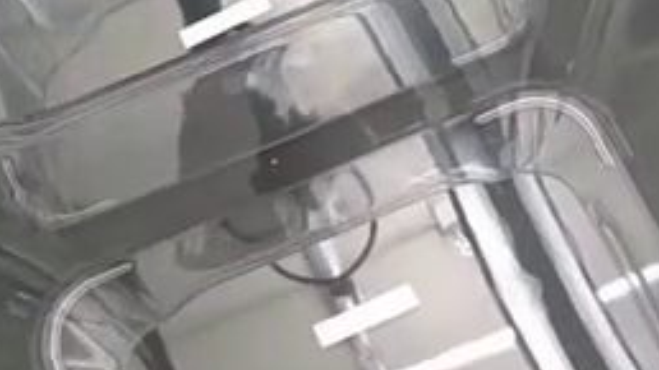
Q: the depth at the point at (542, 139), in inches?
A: Approximately 12.7 inches
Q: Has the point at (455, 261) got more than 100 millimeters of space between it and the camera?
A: Yes
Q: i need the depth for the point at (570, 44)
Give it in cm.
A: Approximately 31.3 centimeters
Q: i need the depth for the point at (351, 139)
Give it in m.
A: Approximately 0.337 meters
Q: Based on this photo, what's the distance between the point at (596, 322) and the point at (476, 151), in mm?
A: Approximately 81 millimeters
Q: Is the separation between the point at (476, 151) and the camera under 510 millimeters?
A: Yes
